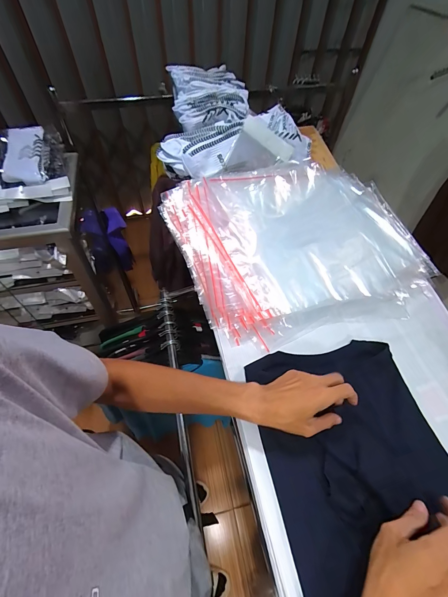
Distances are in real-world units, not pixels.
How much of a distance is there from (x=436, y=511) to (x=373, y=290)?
0.369 metres

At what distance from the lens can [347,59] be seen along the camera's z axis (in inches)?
62.62

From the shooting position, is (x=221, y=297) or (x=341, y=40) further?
(x=341, y=40)

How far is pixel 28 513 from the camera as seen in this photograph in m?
0.175

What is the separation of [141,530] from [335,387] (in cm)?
29.7

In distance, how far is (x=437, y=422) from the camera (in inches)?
18.65

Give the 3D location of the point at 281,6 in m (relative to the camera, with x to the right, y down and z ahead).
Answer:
(0.267, -1.362, 1.344)

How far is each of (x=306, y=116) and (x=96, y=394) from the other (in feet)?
4.073

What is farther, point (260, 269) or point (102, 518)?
point (260, 269)

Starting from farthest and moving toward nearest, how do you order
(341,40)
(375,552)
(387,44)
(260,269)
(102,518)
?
(341,40) > (387,44) > (260,269) > (375,552) > (102,518)

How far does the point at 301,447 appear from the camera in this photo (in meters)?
0.431

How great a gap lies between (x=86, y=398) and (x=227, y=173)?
1.803 feet

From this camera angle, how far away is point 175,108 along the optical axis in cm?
71.2

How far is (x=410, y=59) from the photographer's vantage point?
1.378 m

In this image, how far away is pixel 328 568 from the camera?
0.344 metres

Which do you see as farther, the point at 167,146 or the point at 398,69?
the point at 398,69

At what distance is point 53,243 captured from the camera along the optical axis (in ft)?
2.336

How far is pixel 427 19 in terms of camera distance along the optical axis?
1.258 meters

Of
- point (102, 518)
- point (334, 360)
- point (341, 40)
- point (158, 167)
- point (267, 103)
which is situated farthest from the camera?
point (341, 40)

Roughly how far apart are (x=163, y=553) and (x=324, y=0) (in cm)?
205.4

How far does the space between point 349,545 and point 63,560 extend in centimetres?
34.2

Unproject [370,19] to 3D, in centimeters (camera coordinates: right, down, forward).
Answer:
(74.0, -141.2, 145.7)

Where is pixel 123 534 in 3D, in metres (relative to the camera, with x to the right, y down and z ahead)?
(-0.091, 0.213, 0.260)
